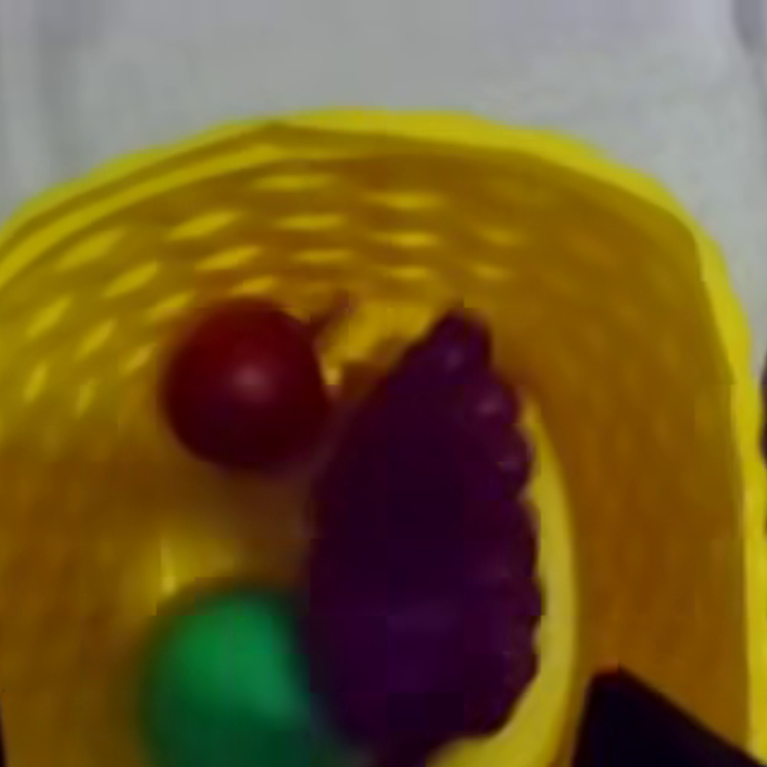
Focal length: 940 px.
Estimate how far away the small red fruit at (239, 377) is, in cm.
27.4
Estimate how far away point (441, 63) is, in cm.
29.7
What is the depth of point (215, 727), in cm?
24.1
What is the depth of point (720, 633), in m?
0.187
